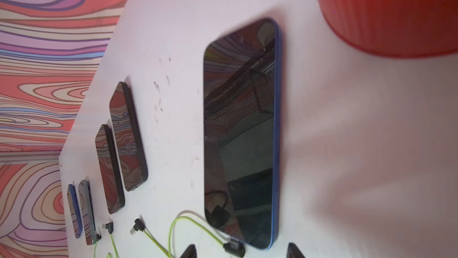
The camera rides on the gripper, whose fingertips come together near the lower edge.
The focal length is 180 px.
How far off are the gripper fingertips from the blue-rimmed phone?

Approx. 0.079m

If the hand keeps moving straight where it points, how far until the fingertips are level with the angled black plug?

Approx. 0.041m

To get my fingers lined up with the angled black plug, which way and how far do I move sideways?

0.008m to the left

